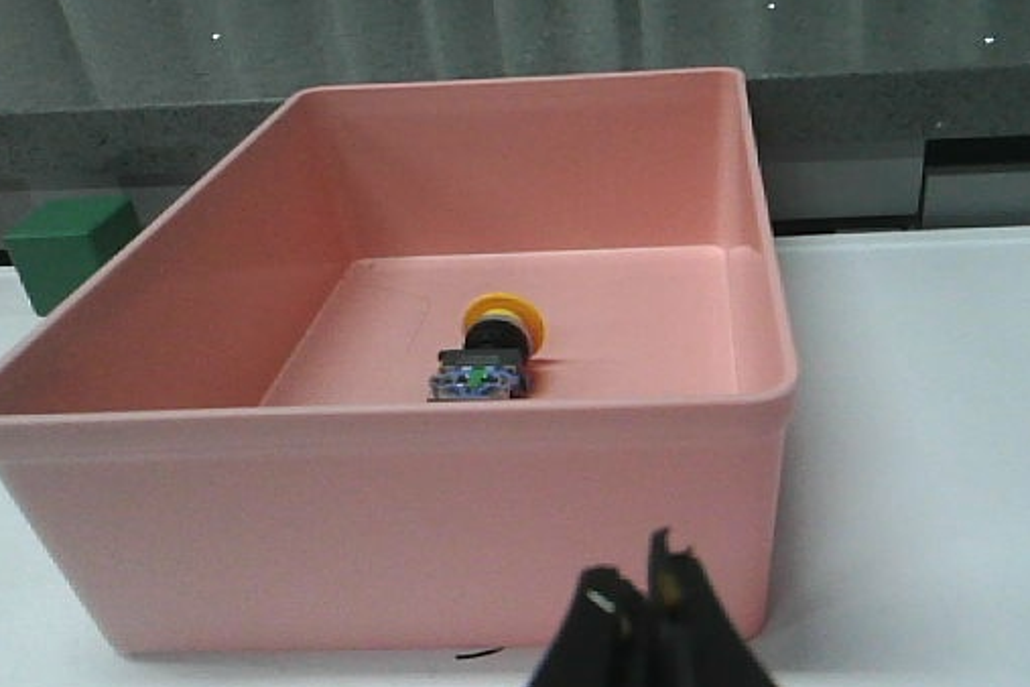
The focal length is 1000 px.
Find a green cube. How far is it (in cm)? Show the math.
Location: (66, 238)
Edge pixels: (21, 278), (116, 195)
Size in pixels = √((116 − 21)² + (278 − 195)²) = 126 px
True size ≈ 6.6 cm
Distance = focal length × true size ÷ size in pixels = 1000 × 6.6 ÷ 126 = 52.4 cm
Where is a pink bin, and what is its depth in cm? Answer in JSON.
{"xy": [218, 440], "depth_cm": 27.9}
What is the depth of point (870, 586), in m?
0.343
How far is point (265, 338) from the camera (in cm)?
47.0
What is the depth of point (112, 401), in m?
0.353
